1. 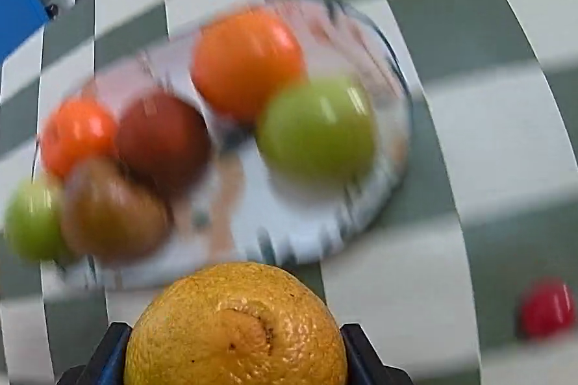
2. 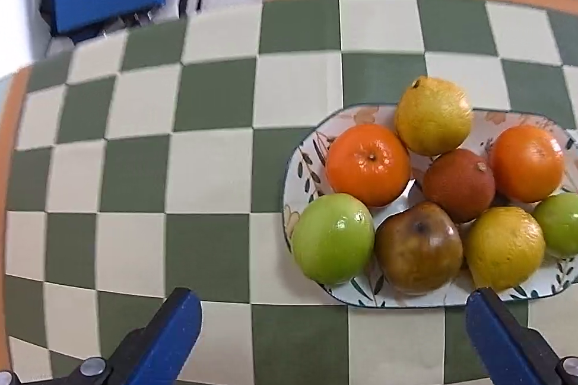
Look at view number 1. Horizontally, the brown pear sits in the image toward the left.
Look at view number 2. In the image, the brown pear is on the right.
